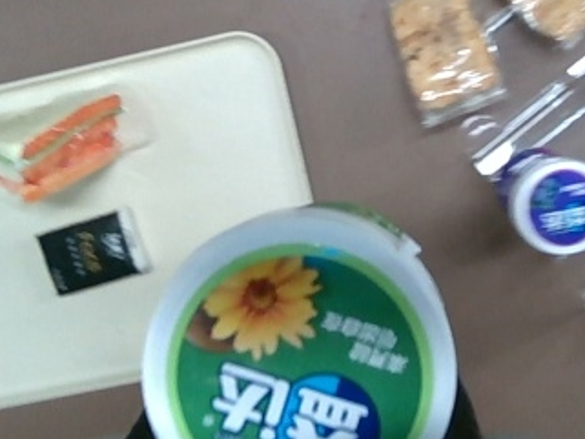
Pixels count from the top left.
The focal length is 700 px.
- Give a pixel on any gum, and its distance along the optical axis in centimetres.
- (301,388), 12.0 centimetres
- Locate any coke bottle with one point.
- Not in this picture
